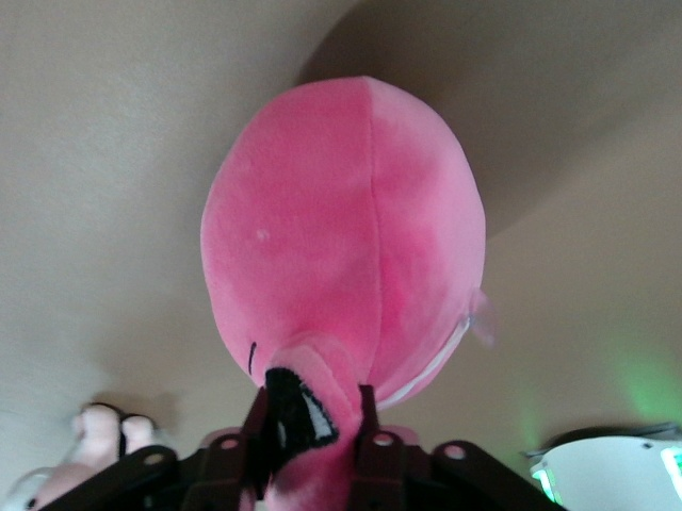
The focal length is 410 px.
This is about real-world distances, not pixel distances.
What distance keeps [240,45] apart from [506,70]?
0.14 metres

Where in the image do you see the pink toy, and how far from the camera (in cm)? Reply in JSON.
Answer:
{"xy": [342, 234], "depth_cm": 14.5}

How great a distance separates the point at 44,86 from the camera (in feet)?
0.79

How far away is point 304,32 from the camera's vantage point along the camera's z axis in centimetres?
20.8

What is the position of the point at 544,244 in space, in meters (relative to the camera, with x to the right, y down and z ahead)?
(0.144, -0.009, 0.295)

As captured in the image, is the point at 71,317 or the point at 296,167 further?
the point at 71,317

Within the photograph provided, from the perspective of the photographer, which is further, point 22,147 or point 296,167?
point 22,147

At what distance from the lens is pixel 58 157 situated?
0.28 metres

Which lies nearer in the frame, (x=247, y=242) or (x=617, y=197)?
(x=247, y=242)

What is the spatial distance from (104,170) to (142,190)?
2.6 cm

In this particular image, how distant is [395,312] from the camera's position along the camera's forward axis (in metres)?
0.15

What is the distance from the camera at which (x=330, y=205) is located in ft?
0.48

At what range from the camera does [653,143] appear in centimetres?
23.4

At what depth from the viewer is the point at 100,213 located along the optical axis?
12.16 inches

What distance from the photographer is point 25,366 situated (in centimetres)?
50.2

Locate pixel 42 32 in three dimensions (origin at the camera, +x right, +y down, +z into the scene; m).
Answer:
(-0.160, -0.120, 0.218)

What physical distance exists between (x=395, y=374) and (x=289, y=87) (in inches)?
6.47

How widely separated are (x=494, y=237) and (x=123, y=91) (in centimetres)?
25.7
